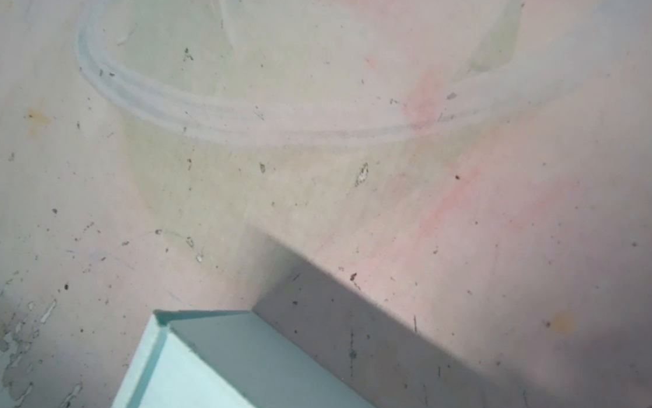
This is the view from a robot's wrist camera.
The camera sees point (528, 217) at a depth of twelve centimetres.
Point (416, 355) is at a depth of thirteen centimetres.
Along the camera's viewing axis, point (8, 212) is twenty-eight centimetres out.
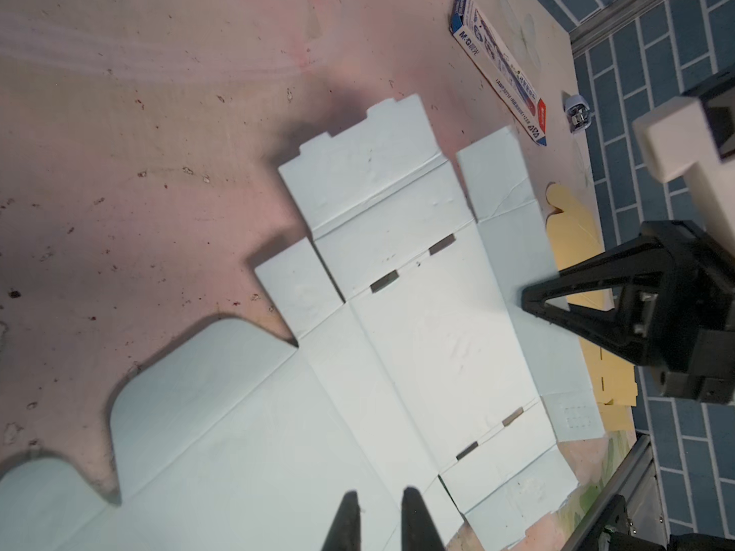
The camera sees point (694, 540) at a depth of thirty-four centimetres.
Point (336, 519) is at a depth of eight centimetres.
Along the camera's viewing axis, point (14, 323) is fourteen centimetres out.
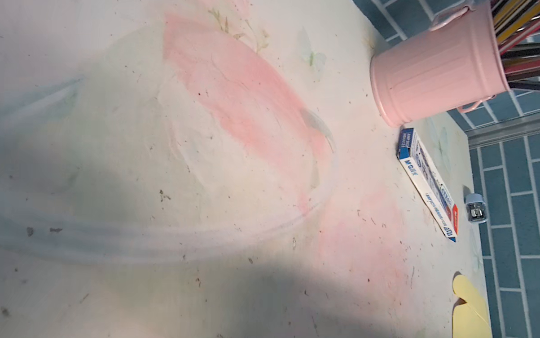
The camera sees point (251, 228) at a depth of twenty centimetres.
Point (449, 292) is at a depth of forty-eight centimetres.
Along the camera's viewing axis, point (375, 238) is thirty-three centimetres out.
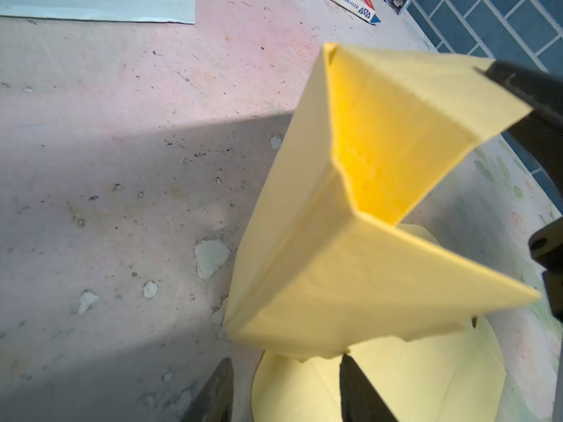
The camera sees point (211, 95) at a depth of eighteen centimetres.
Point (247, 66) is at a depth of twenty-two centimetres.
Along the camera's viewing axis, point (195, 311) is eleven centimetres out.
